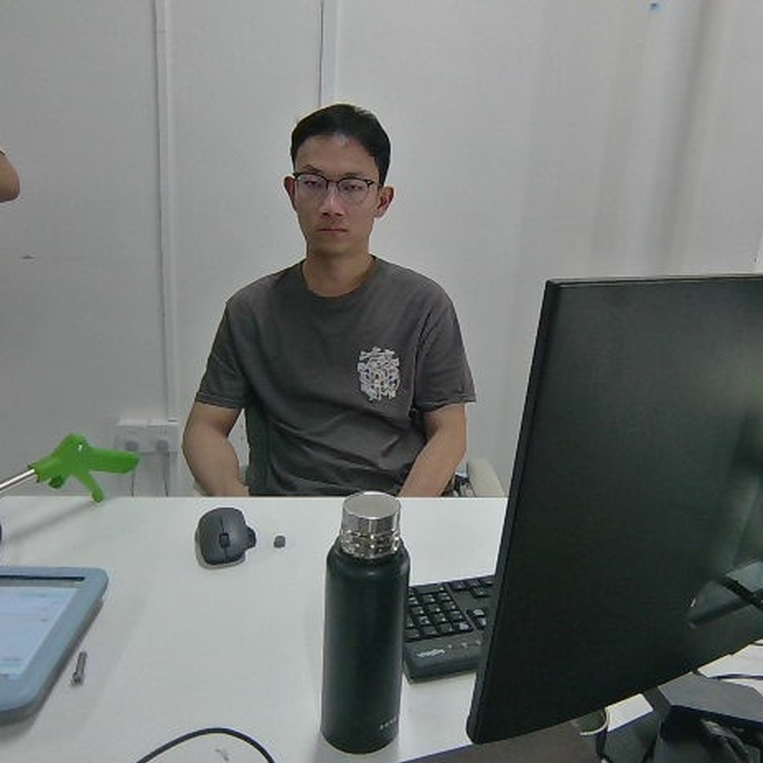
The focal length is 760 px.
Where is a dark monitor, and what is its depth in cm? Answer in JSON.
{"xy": [692, 399], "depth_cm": 47.5}
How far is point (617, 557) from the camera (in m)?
0.496
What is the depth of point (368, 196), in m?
1.381
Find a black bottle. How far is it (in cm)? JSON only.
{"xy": [366, 584], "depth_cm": 61.2}
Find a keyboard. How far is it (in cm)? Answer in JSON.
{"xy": [447, 613], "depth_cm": 83.7}
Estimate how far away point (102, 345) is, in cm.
218.1
